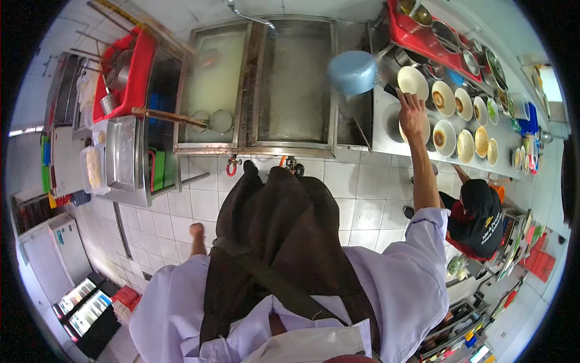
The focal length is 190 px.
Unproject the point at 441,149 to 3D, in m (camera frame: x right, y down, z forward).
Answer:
(0.648, -0.135, 0.604)

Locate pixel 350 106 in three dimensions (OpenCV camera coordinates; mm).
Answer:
(244, -308, 698)

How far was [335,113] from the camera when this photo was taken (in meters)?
0.627

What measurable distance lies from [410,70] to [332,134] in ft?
1.410

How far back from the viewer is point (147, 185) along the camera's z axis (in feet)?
2.239

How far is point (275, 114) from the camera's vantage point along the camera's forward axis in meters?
0.727

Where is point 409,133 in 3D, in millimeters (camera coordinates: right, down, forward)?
(338, -136, 444)

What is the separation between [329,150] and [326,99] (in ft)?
0.743

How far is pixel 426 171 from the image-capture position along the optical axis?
40.5cm

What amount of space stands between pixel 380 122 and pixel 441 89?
1.266 feet

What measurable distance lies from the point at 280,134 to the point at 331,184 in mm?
829

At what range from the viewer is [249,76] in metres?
0.595

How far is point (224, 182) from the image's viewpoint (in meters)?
1.551

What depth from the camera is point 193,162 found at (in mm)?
1445

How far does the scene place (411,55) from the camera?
0.477 metres

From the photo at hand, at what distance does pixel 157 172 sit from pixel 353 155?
137.8 cm

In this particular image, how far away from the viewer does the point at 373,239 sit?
5.156 feet

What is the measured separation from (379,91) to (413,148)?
289 mm
